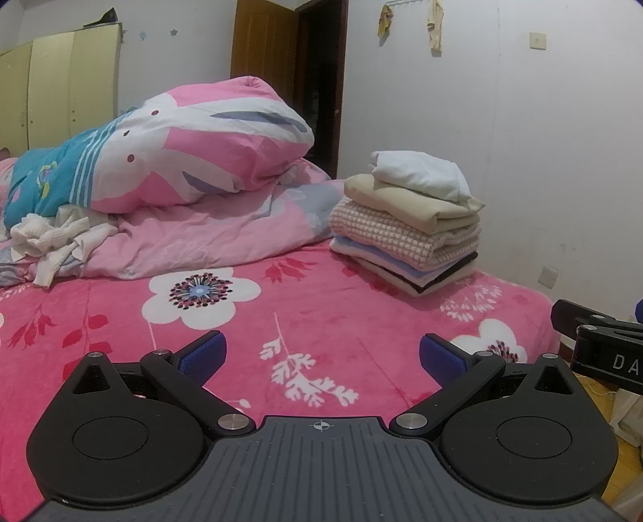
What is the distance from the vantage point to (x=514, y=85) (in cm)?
97.8

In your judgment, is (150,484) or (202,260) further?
(202,260)

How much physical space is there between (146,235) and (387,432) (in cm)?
76.3

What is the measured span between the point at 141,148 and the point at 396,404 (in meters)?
0.775

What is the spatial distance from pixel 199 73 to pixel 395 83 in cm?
169.5

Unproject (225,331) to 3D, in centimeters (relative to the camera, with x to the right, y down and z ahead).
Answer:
(-16.1, 11.3, 47.0)

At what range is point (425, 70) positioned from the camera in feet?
4.427

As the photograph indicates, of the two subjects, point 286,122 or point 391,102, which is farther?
point 391,102

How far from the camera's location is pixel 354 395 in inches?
14.38

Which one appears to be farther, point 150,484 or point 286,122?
point 286,122

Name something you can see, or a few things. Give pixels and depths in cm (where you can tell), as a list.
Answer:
- patterned duvet roll (181,149): 64.9 cm
- wall (523,141): 104.1 cm
- crumpled white garments (52,241)
- bed (121,321): 46.0 cm
- pink quilt (193,233): 69.3 cm

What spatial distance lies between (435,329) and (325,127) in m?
2.246

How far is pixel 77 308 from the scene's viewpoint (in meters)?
0.466

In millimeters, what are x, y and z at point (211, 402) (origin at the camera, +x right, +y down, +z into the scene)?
(-29, 36, 68)

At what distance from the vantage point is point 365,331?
489 millimetres

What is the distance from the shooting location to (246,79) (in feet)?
2.514

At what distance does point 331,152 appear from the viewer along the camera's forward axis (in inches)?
90.56

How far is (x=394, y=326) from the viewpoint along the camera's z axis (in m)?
0.501
